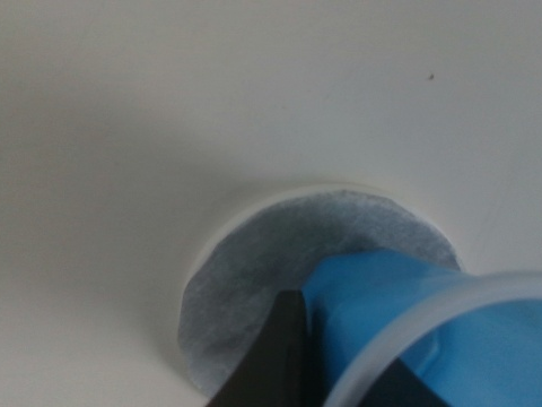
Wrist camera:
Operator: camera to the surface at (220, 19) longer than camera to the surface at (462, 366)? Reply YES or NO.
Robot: NO
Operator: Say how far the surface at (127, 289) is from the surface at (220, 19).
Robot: Estimated: 6.9 cm.
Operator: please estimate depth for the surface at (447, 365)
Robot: Estimated at 14.1 cm.
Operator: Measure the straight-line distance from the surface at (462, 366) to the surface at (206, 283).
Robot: Approximately 7.6 cm.
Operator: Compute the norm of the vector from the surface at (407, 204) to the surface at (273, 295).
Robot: Approximately 4.1 cm.
